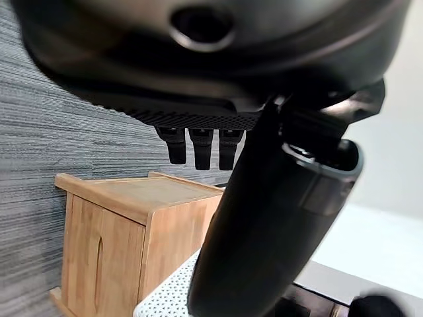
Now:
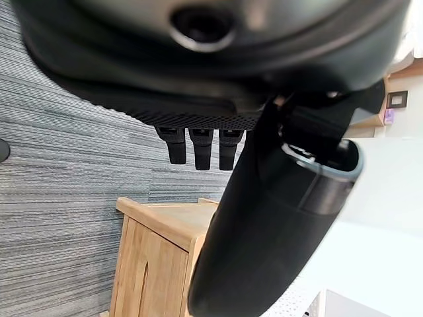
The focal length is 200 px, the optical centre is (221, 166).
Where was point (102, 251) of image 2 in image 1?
[44, 230]
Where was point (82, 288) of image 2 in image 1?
[26, 269]
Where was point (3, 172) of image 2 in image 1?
out of view
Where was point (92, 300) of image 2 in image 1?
[39, 279]
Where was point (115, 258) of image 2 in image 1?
[60, 236]
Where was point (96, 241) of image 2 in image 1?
[36, 221]
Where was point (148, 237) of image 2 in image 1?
[99, 214]
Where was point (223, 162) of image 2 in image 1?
on the gripper
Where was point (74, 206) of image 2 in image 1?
[4, 185]
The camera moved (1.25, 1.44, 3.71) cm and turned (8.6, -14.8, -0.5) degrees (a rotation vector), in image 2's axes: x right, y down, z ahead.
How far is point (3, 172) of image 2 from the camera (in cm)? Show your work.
In image 1: out of view, so can't triangulate
Depth by eye: about 46.3 cm
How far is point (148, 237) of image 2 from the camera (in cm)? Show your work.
In image 1: (99, 214)
Lens distortion: small
Without the rotation = (99, 214) rotated by (-8.6, 14.8, 0.5) degrees = (157, 239)
Disparity in x = 157 - 148 = 9 px, too small to triangulate
Depth by eye: about 49.8 cm
